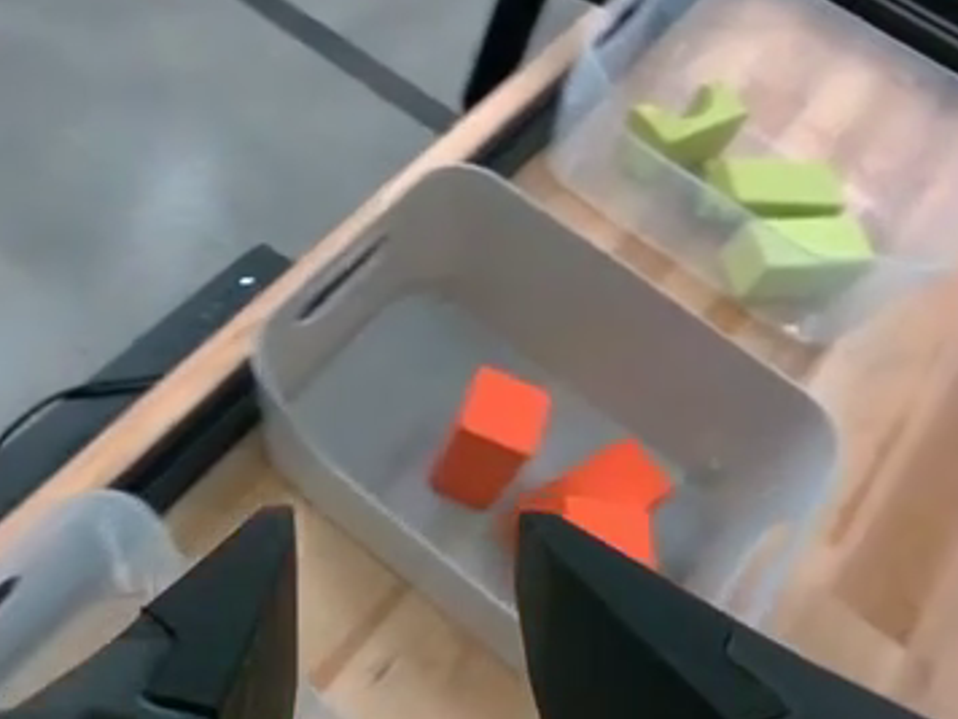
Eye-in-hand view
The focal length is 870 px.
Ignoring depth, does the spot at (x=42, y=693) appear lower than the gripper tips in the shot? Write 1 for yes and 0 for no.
1.
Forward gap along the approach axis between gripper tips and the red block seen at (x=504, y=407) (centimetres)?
About 21.3cm.
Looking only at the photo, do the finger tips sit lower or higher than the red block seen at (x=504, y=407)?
Lower.
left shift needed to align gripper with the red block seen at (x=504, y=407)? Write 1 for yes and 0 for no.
0
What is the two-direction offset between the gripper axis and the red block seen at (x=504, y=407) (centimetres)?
Right 4.6cm, down 5.8cm.
